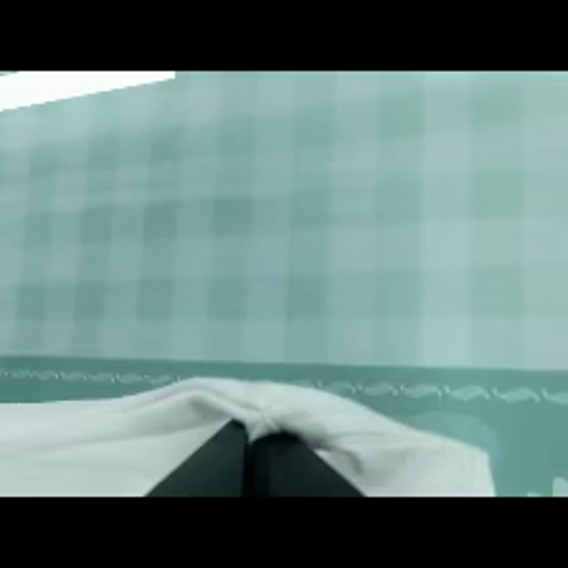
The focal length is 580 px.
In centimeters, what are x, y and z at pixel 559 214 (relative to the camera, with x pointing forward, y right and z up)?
(45.1, 24.1, 7.9)

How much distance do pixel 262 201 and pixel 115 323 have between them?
193 millimetres

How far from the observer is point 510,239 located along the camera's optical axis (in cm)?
46.2

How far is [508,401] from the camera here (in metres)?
0.442

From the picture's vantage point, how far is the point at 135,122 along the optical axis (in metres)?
0.622

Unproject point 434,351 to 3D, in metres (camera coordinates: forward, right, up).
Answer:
(0.470, 0.152, -0.029)

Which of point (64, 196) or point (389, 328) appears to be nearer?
point (389, 328)

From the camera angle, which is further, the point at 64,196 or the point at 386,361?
the point at 64,196

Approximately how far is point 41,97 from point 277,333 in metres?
0.405

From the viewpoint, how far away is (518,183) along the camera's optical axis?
46.8 cm

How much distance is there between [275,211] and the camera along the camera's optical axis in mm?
547

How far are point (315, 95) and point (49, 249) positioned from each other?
325 mm

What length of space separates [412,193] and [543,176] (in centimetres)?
10.1

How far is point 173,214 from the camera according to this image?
1.925ft

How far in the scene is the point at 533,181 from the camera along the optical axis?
0.463 metres

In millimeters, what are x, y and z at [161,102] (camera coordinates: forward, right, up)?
(615, -90, 226)

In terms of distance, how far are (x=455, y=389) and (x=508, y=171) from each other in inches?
7.18

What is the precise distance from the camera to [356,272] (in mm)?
508

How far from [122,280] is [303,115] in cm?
24.1

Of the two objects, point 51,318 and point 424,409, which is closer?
point 424,409

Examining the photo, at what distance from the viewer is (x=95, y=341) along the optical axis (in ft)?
1.962
